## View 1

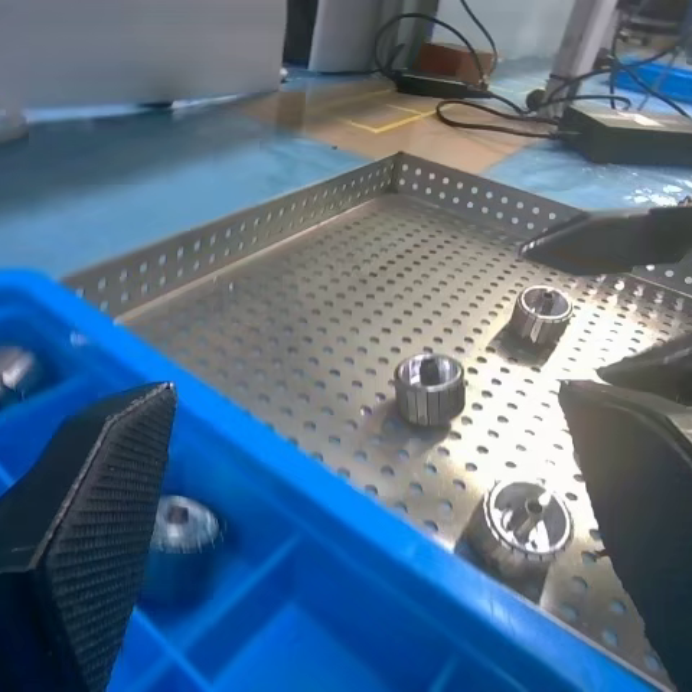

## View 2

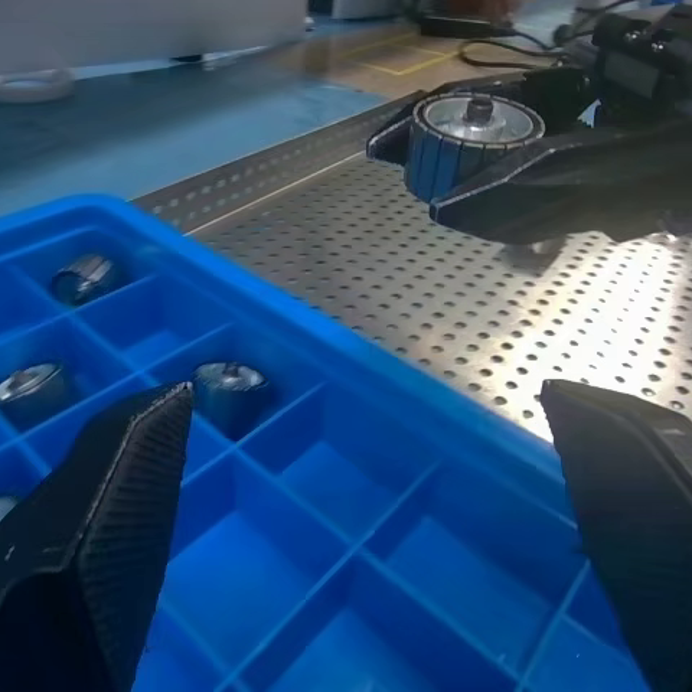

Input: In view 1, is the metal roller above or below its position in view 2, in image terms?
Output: below
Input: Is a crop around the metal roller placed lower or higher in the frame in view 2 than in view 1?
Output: higher
